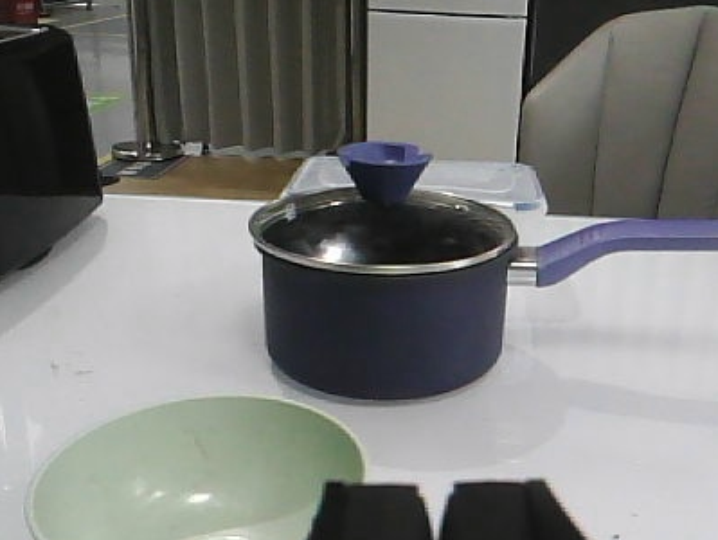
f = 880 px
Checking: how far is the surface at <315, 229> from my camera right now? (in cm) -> 57.2 centimetres
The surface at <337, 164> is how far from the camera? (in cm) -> 76.7 centimetres
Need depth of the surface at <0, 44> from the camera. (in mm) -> 700 millimetres
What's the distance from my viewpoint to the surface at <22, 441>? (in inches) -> 19.8 inches
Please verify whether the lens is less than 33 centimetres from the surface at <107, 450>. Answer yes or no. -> no
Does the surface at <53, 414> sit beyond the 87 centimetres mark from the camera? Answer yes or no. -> no
